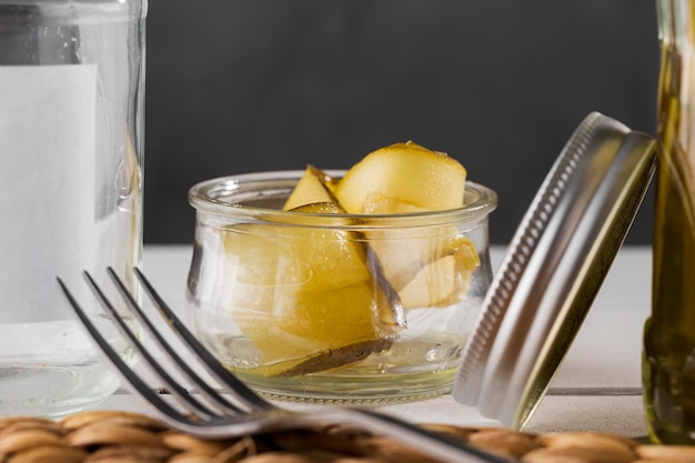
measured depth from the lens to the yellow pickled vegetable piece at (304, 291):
17.0 inches
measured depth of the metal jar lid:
14.8 inches
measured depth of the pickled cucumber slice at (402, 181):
17.5 inches
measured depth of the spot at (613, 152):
15.2 inches
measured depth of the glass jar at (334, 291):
16.9 inches
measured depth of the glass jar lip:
19.6 inches
